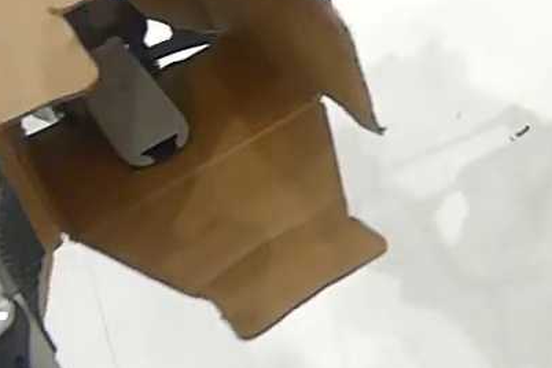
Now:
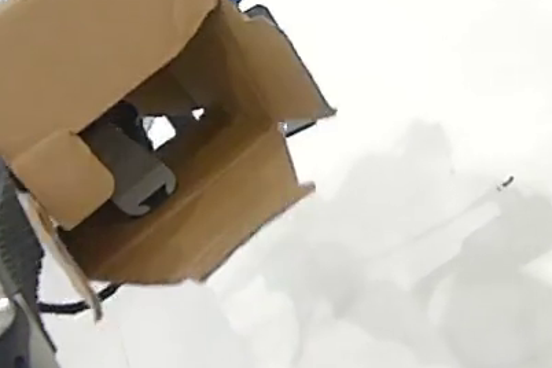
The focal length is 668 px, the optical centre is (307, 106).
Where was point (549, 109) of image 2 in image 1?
out of view
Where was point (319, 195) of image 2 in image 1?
hidden
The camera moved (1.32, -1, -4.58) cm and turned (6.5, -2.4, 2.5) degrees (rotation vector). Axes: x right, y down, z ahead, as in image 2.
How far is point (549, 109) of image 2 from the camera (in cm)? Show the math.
Match in image 1: out of view, so can't triangulate
Estimated depth ≈ 40.4 cm
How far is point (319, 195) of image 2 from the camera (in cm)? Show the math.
Match in image 1: hidden, so can't triangulate
Estimated depth ≈ 50.2 cm
